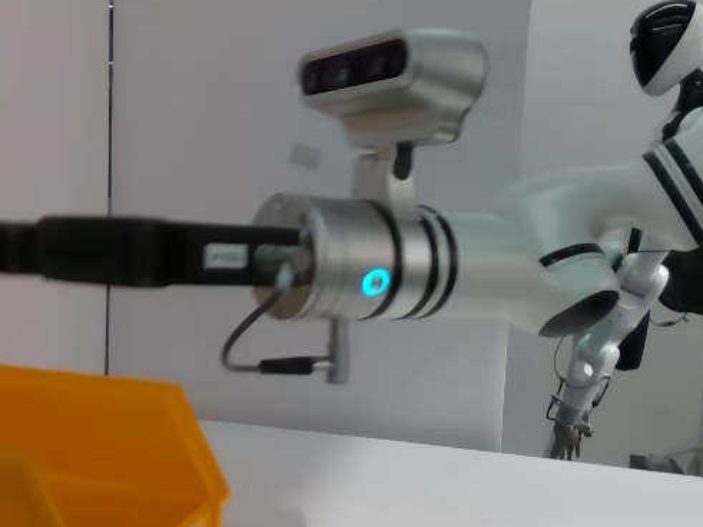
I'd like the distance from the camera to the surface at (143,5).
852 mm.

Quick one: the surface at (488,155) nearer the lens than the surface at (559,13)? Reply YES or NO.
YES.

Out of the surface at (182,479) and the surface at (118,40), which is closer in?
The surface at (182,479).

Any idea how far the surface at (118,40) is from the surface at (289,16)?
172 mm.

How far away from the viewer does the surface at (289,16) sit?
825 mm.

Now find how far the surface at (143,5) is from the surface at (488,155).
360 mm.

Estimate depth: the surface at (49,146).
772 mm.

